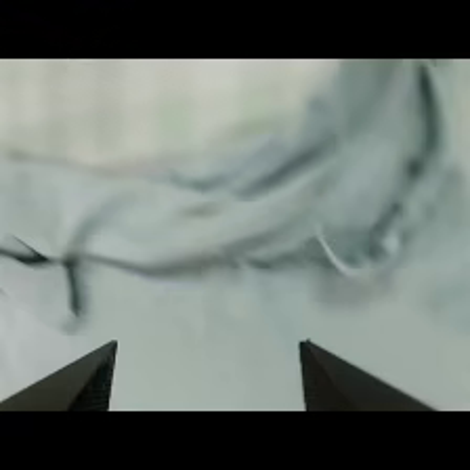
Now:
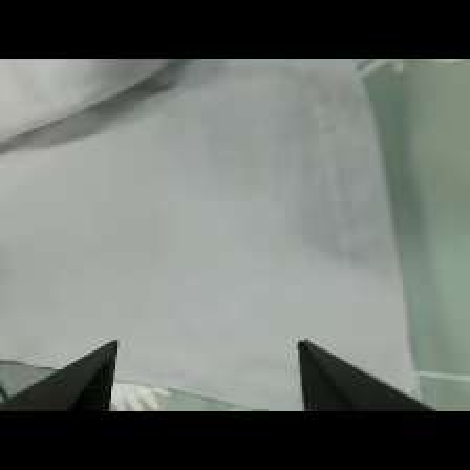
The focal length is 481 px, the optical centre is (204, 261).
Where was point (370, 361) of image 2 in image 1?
out of view
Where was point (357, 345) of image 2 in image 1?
out of view
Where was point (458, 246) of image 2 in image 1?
out of view
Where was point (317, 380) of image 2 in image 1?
on the gripper
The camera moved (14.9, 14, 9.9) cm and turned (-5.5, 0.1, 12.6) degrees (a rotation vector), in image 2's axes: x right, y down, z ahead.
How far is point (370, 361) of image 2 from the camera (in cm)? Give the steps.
Same point in image 1: out of view, so can't triangulate
Depth by eye ≈ 21.3 cm
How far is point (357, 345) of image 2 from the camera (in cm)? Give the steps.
Same point in image 1: out of view, so can't triangulate
Depth by eye ≈ 21.4 cm
